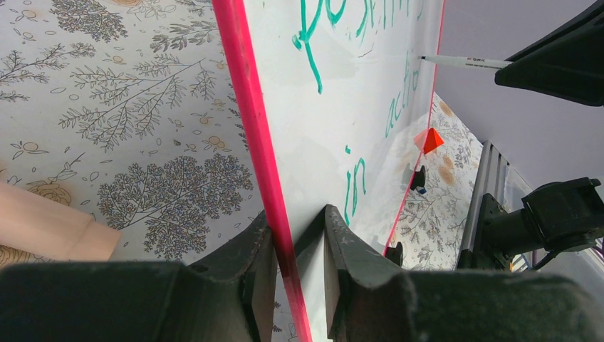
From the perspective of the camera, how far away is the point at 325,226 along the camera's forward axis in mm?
134

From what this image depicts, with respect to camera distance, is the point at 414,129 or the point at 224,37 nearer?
the point at 224,37

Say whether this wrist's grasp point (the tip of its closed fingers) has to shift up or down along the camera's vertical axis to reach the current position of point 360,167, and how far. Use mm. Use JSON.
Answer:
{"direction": "up", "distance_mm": 23}

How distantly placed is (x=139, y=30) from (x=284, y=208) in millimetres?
315

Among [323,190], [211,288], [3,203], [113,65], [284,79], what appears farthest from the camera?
[113,65]

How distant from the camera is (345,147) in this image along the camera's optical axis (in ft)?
0.509

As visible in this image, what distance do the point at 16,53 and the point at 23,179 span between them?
0.372ft

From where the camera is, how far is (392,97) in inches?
8.94

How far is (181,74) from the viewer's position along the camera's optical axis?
12.68 inches

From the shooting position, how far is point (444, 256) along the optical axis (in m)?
0.417

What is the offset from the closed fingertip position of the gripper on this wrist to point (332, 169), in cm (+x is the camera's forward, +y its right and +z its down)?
(-0.5, 1.6, -2.1)

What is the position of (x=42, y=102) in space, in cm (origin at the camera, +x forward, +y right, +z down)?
(23.4, -20.2, -5.5)

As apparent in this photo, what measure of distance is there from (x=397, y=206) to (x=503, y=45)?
0.495m

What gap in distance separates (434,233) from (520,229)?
13.7 centimetres

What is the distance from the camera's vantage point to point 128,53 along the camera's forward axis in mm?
298

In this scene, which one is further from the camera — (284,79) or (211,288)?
(284,79)

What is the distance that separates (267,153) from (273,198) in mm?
17

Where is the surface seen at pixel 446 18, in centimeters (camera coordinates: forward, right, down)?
(63.9, 30.1, -32.9)

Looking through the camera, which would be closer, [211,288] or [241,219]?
[211,288]

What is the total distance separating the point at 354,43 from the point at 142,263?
13.3cm

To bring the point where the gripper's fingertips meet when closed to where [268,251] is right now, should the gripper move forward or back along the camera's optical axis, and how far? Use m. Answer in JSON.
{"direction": "back", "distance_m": 0.045}

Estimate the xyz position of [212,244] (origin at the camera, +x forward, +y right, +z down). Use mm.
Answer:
(254, -75, 58)

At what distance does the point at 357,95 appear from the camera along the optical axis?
0.517ft

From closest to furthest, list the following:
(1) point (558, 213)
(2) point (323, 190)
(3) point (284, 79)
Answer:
(3) point (284, 79)
(2) point (323, 190)
(1) point (558, 213)

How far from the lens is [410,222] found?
0.413 m

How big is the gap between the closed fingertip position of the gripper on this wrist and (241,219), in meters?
0.142

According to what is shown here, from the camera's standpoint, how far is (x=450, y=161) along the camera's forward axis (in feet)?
1.854
